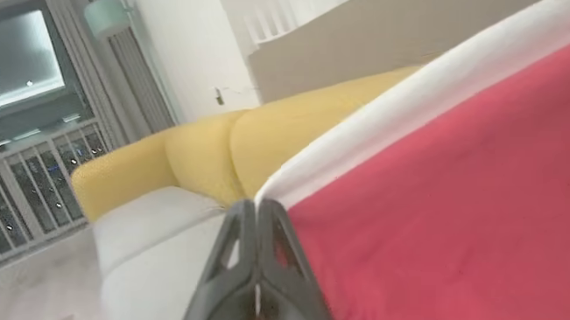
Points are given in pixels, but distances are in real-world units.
[INFO] the spot at pixel (40, 201) distance from the spot at pixel (123, 194): 1.41 meters
[INFO] the spot at pixel (40, 201) z-depth: 3.61 meters
[INFO] more distant of the spot at pixel (55, 3) / the spot at pixel (123, 194): The spot at pixel (55, 3)
[INFO] the spot at pixel (283, 68) camera depth: 1.74 meters
[INFO] distance camera to the spot at pixel (143, 240): 1.65 meters
[INFO] more distant of the spot at pixel (236, 36) / the spot at pixel (126, 3): The spot at pixel (126, 3)
